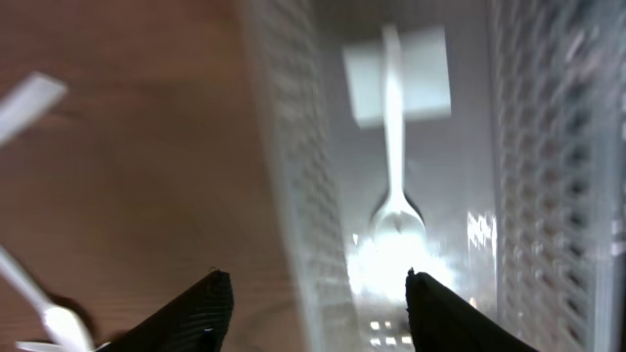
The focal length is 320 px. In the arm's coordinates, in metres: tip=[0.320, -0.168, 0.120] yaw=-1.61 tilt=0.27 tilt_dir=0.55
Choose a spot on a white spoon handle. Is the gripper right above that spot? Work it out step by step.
White spoon handle: pixel (394, 118)
Going straight down, the gripper lands at: (344, 181)
Gap right in the picture: about 0.032 m
Gap up in the picture: about 0.044 m
Picture right, in the arm's axes = (cos(yaw), sin(yaw)) = (cos(-1.61), sin(-1.61)) = (-0.039, -0.999)
Picture up, in the arm's axes = (-sin(yaw), cos(yaw)) = (0.999, -0.039)
Move = gap right * picture right + gap up * picture up = 0.032 * (-0.039, -0.999) + 0.044 * (0.999, -0.039) = (0.043, -0.034) m
New position = tip + move = (0.320, -0.168) + (0.043, -0.034) = (0.363, -0.202) m
Distance to move = sqrt(0.043^2 + (-0.034)^2) = 0.055 m
Lined up (within 0.02 m)? 0.055 >= 0.02, so no
